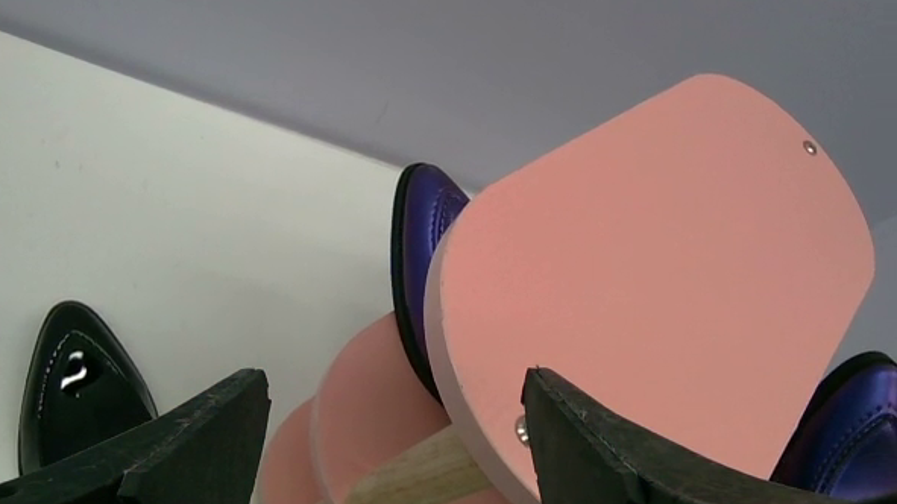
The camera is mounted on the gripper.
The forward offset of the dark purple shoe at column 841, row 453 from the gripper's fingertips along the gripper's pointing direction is 0.099m.
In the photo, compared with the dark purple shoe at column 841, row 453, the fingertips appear higher.
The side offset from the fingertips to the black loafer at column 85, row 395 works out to 0.238m left.
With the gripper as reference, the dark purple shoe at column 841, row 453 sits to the right.
